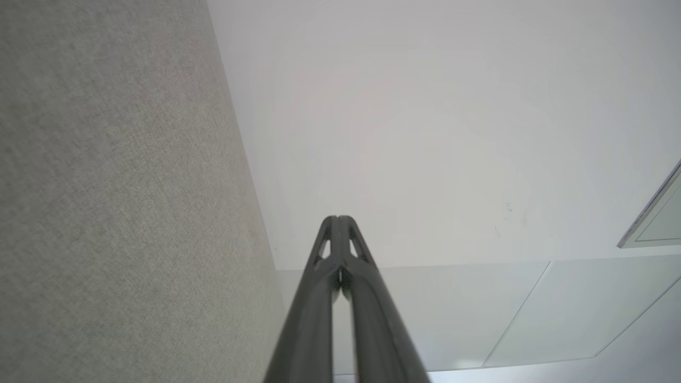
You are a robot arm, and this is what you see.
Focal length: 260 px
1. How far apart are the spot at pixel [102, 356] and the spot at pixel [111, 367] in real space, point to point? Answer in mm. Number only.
12
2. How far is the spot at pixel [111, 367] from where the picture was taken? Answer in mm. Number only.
159
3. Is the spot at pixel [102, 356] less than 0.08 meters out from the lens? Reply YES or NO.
NO
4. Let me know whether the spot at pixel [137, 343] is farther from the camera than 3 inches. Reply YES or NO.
YES
